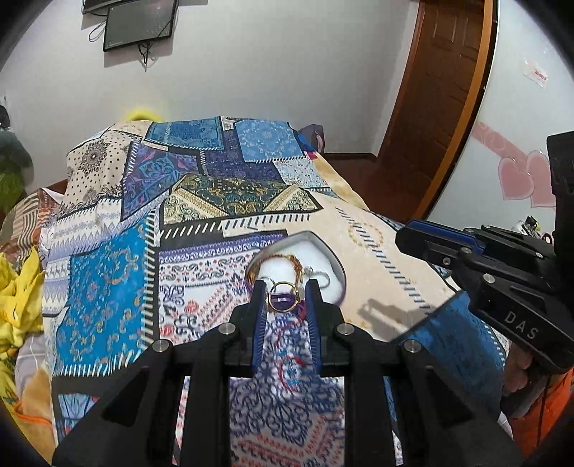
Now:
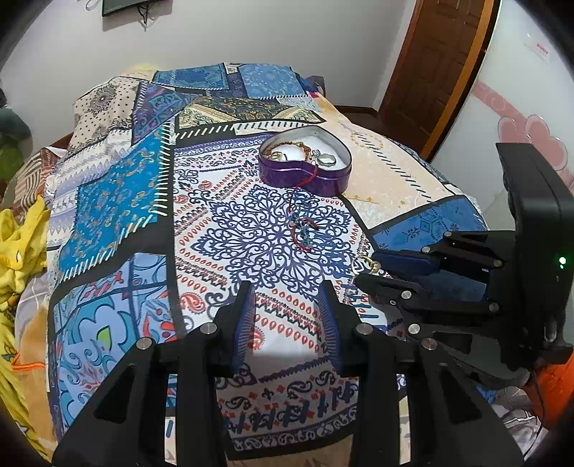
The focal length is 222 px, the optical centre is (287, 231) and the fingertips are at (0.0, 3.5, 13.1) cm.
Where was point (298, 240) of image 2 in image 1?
[285, 378]
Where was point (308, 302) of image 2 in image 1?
[289, 445]
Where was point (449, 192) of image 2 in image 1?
[450, 290]
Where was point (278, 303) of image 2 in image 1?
[263, 449]
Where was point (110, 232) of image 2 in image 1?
[103, 342]
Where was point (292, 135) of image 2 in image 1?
[283, 244]
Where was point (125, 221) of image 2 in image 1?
[116, 348]
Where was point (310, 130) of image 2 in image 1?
[303, 235]
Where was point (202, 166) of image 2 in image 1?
[188, 280]
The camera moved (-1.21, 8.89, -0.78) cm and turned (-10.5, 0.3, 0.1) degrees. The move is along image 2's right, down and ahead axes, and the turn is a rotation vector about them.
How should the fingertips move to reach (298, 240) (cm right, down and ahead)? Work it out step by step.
Same point in image 1: (285, 378)
Lens distortion: too large to triangulate
Depth ≈ 19.0 cm
Right of the camera = (x − centre x) × depth ÷ focal length = (298 − 287) × 19.0 ÷ 222 = 0.9 cm
Down from the camera = (y − centre y) × depth ÷ focal length = (240 − 231) × 19.0 ÷ 222 = 0.8 cm
Offset = (right, down, depth) − fingertips = (0.9, 0.8, 19.0) − (0.0, 3.5, 13.1) = (0.9, -2.7, 5.9) cm
Between the fingers? no
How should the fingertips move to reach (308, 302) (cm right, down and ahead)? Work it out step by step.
Same point in image 1: (289, 445)
Lens distortion: too large to triangulate
Depth ≈ 14.5 cm
Right of the camera ≈ 1.4 cm
Down from the camera ≈ 4.8 cm
Offset = (right, down, depth) − fingertips = (1.4, 4.8, 14.5) − (0.0, 3.5, 13.1) = (1.4, 1.3, 1.4) cm
Between the fingers? maybe
